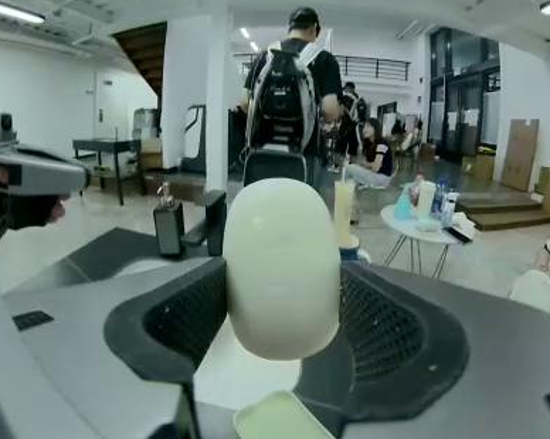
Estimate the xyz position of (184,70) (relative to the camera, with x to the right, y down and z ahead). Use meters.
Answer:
(-1.472, -2.257, 2.681)

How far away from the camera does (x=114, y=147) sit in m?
2.29

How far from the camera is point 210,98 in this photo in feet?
7.71

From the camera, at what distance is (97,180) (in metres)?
3.14

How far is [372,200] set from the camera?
2634mm

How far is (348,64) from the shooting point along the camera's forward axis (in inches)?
173.79

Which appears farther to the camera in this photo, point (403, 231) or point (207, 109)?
point (207, 109)

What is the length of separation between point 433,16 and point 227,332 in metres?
3.52

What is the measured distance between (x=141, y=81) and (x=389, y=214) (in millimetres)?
6762

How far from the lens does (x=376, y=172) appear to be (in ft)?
6.95

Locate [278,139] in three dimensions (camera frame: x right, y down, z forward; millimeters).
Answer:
(16, -372, 955)

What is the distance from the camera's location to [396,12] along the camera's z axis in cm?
160.0

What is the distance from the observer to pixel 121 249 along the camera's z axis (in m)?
0.57

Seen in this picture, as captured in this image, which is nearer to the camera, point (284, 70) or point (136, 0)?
point (284, 70)

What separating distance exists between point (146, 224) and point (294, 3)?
3237 mm

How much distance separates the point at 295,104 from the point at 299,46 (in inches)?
14.83

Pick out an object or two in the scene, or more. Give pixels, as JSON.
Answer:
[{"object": "pale green soap dish", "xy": [285, 438]}]

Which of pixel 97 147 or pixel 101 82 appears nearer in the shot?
pixel 97 147
